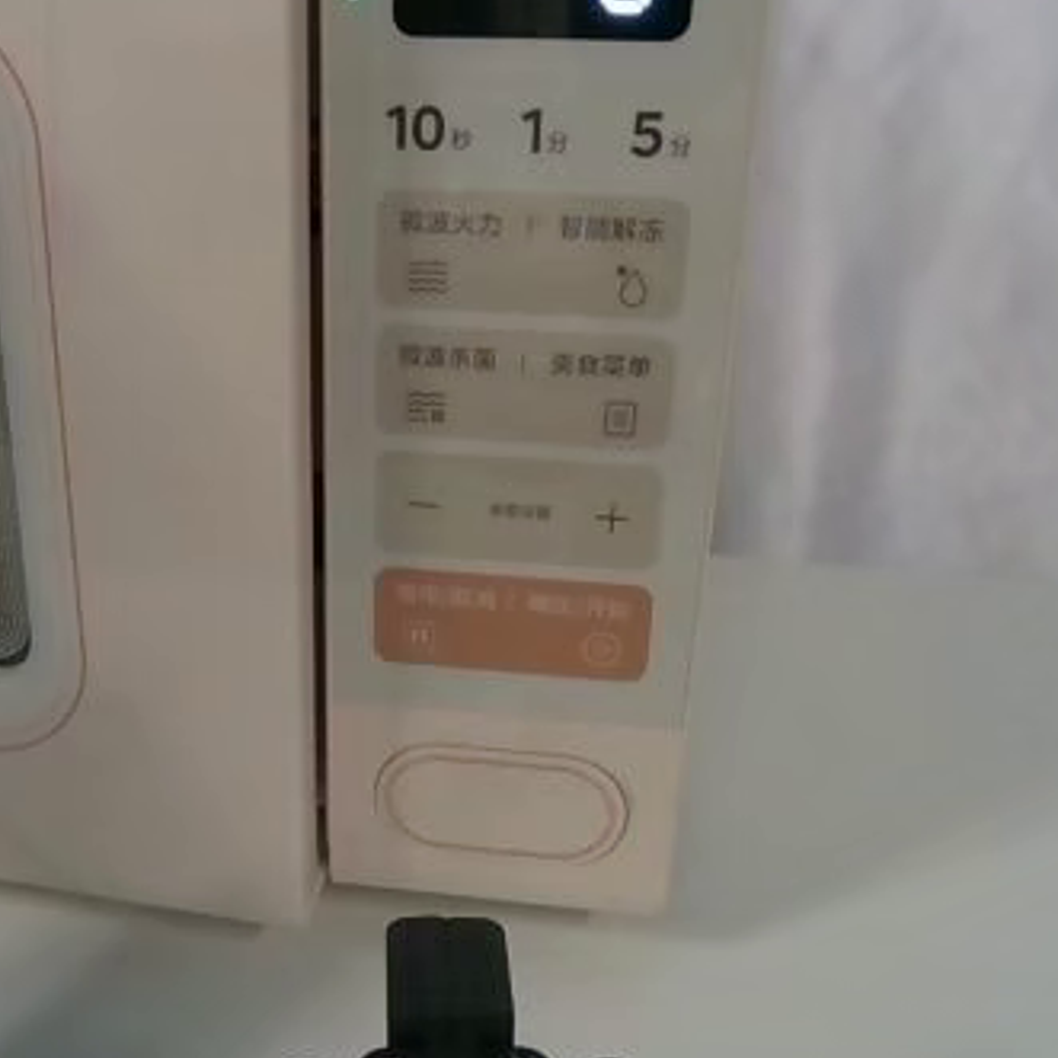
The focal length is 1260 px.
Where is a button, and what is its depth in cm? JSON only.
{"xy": [506, 807], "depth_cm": 28.9}
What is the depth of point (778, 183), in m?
0.52
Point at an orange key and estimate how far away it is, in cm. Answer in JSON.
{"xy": [519, 621], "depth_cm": 27.0}
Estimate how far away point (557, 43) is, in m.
0.22
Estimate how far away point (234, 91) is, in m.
0.24
